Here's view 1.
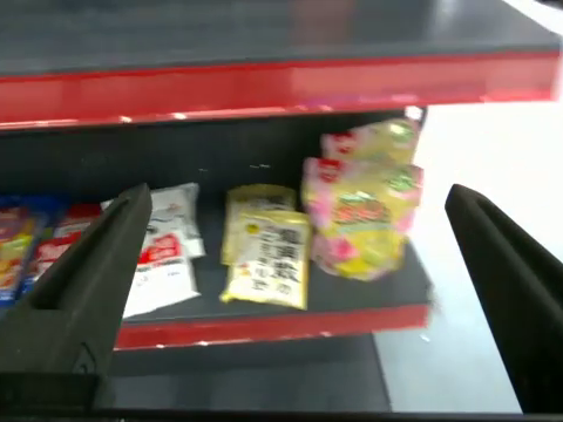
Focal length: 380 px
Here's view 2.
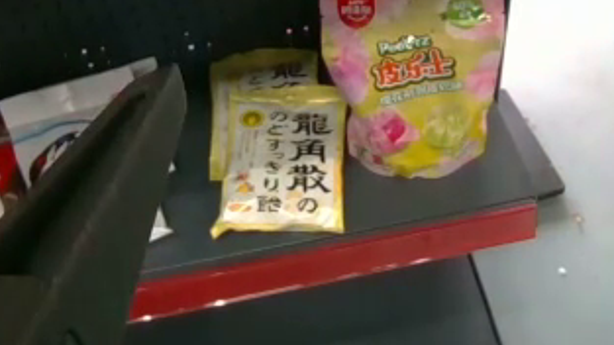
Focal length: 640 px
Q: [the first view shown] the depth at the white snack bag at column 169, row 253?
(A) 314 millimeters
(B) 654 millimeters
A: B
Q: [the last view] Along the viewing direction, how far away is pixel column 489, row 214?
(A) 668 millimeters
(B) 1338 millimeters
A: A
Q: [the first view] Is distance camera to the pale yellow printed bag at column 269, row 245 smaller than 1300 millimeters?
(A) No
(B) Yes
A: B
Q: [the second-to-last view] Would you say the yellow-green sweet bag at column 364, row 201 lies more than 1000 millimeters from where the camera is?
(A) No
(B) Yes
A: A
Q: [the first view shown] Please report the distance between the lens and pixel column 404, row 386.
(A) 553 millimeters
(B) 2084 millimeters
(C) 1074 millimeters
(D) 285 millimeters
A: C
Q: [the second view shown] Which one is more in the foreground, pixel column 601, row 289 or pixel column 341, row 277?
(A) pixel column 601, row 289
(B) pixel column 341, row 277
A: B
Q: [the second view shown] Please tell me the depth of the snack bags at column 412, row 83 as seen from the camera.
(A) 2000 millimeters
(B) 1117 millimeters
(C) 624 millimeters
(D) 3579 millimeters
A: C
